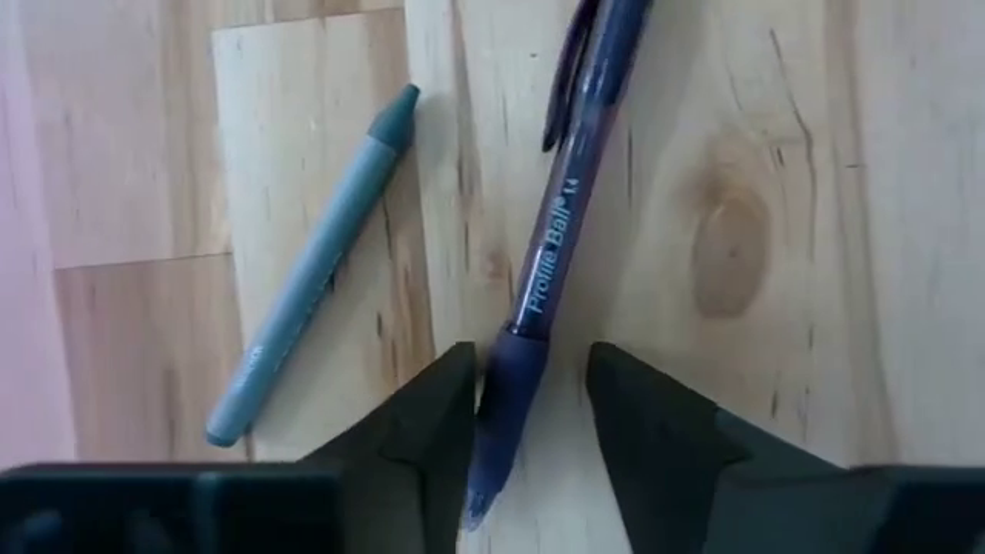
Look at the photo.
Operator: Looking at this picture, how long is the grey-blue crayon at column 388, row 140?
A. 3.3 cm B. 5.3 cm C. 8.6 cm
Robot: C. 8.6 cm
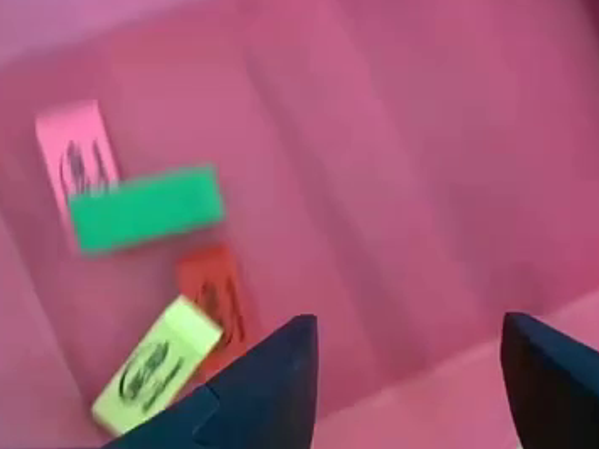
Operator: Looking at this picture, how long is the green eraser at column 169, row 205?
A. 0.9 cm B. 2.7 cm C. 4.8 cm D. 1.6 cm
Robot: C. 4.8 cm
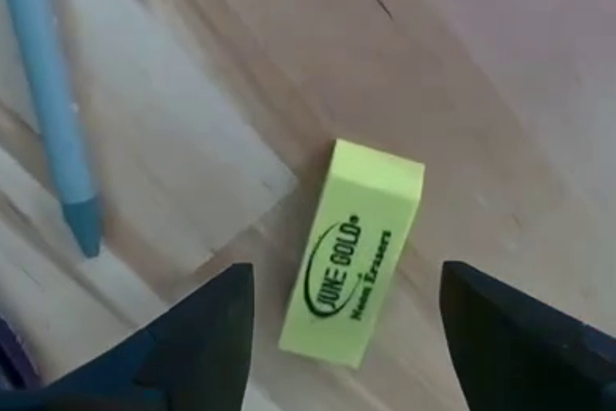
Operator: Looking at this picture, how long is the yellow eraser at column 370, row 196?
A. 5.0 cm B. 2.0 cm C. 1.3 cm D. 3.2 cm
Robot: A. 5.0 cm
